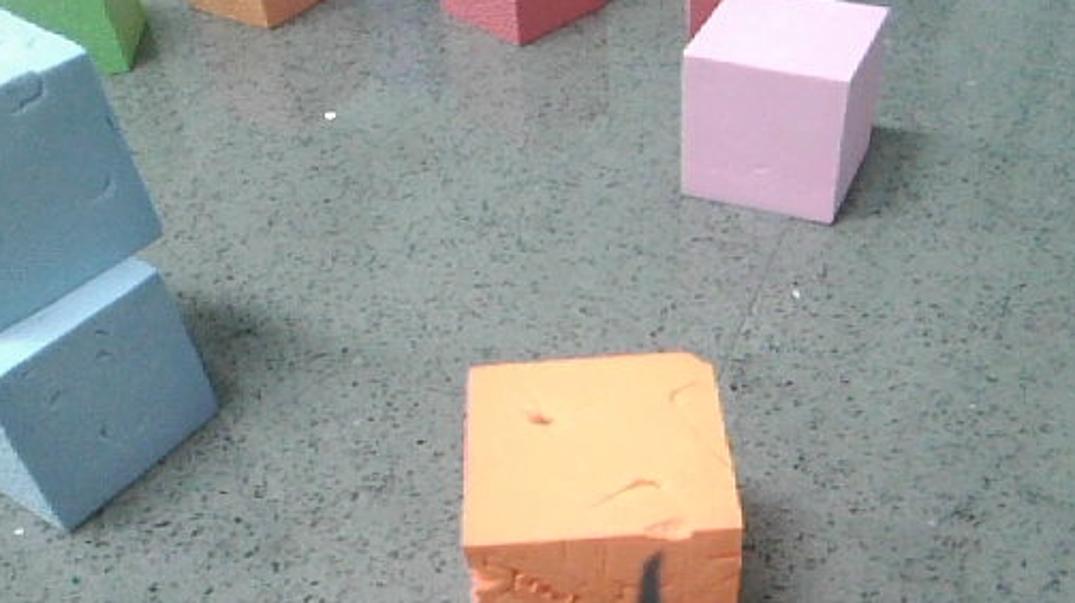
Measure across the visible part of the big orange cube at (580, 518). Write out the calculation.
Real span ~ 6.2 cm
Edges: (461, 528), (738, 506)
Span in the image = sqrt((738 - 461)**2 + (528 - 506)**2) = 278 px
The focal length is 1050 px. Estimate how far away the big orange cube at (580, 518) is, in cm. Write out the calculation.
Depth = focal length * real span / span in the image = 1050 * 6.2 / 278 = 23.4 cm
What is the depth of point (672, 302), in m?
0.379
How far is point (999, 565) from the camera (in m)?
0.295
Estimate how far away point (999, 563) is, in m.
0.295
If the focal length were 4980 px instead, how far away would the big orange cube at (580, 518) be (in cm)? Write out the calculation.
Depth = focal length * real span / span in the image = 4980 * 6.2 / 278 = 111.1 cm
